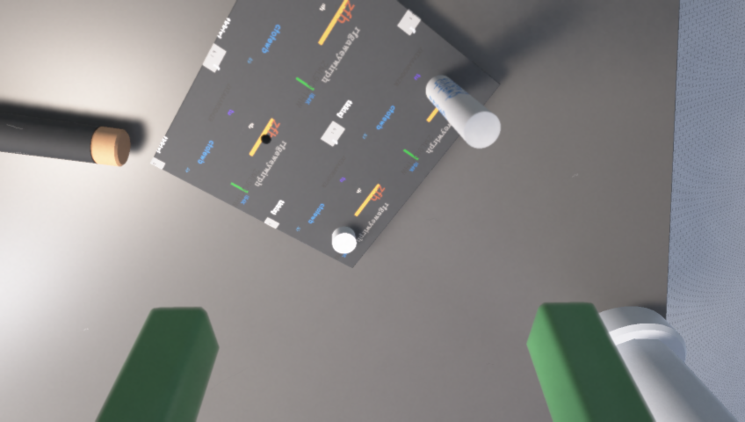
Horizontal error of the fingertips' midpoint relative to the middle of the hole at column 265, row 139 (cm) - 4 cm
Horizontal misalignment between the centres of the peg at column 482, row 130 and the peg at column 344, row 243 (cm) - 9 cm
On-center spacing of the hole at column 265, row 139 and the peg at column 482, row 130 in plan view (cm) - 9 cm
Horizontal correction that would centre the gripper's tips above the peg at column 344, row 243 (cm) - 6 cm
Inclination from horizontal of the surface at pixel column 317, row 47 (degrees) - 0 degrees
